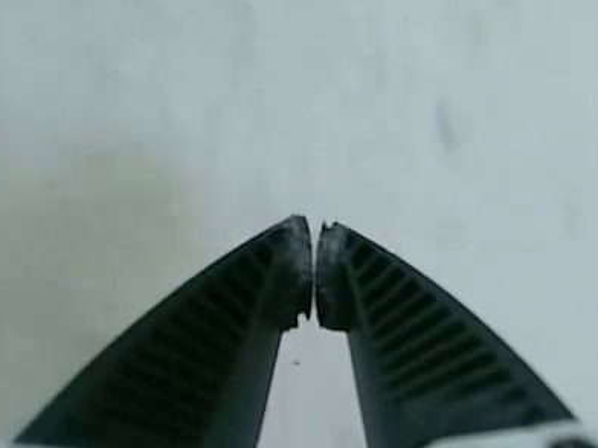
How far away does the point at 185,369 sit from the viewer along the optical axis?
10.1 centimetres

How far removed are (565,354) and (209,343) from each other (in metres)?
0.117

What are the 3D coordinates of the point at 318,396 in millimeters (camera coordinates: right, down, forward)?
(5, 42, 174)

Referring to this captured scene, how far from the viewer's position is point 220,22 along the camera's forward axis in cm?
17.7

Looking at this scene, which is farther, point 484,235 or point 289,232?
point 484,235

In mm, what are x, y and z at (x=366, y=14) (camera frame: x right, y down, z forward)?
(18, -57, 183)

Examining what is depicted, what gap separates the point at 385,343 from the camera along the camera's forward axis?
104 mm

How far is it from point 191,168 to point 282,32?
4.3 cm

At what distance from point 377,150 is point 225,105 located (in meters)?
0.041

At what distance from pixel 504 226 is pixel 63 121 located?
0.381 feet

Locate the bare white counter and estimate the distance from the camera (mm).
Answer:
(549, 31), 190 mm

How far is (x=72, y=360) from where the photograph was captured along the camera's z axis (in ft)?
0.549

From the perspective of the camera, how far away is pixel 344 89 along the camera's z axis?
0.181 meters

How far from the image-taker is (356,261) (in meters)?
0.124

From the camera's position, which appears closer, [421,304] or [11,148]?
[421,304]

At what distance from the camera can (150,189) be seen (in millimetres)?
172

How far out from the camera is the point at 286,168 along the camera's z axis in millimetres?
177
